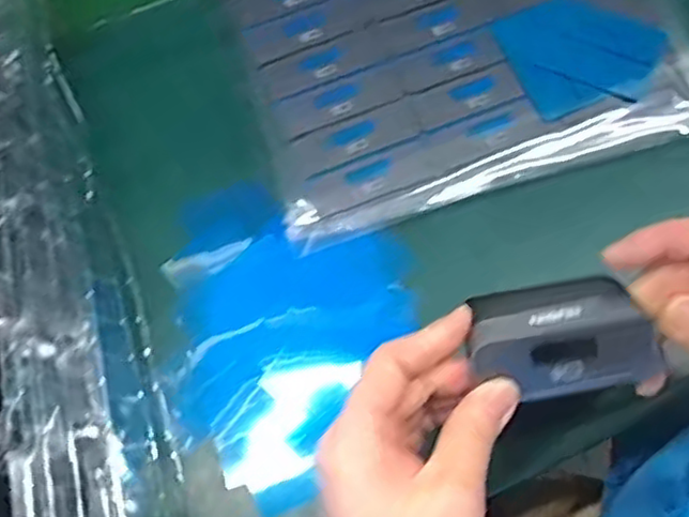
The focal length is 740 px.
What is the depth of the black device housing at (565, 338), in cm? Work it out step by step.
Edges: (467, 355), (652, 323)
Real size ~ 7.6 cm
Size in pixels = sqrt((652 - 467)**2 + (355 - 323)**2) = 188 px
Distance = focal length * real size / size in pixels = 740 * 7.6 / 188 = 29.9 cm
